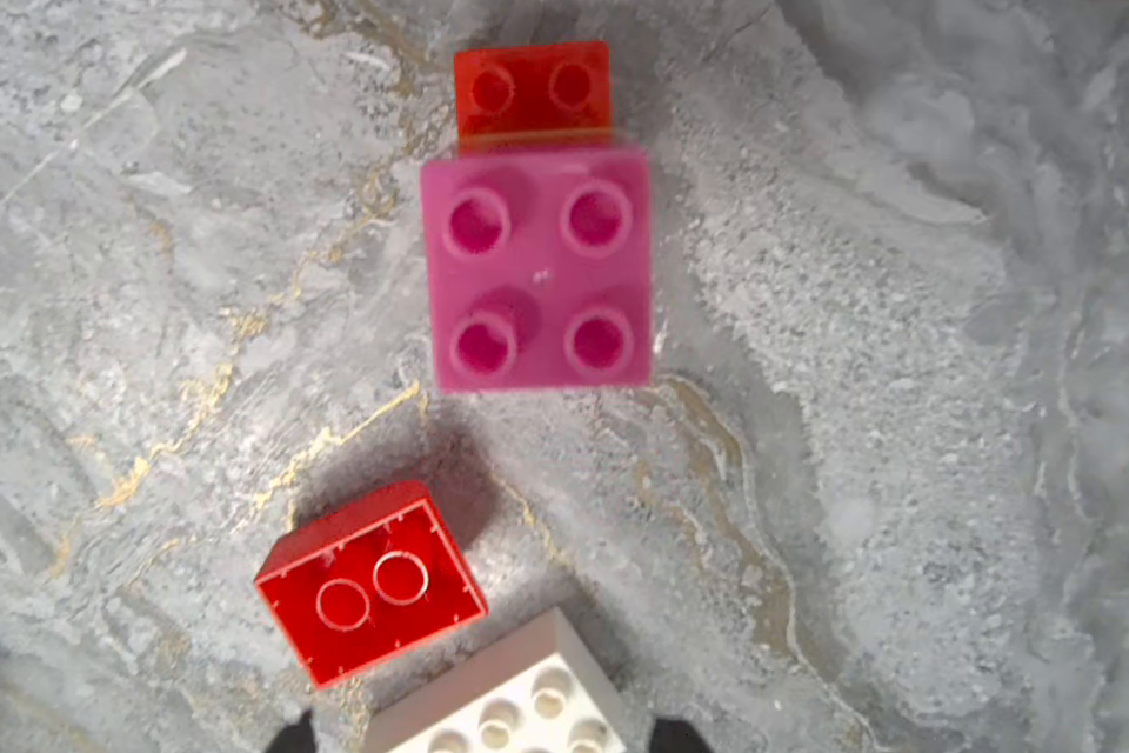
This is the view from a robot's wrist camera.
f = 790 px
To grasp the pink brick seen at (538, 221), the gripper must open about 3.1 centimetres.
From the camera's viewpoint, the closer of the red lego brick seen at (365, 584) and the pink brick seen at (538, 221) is the pink brick.
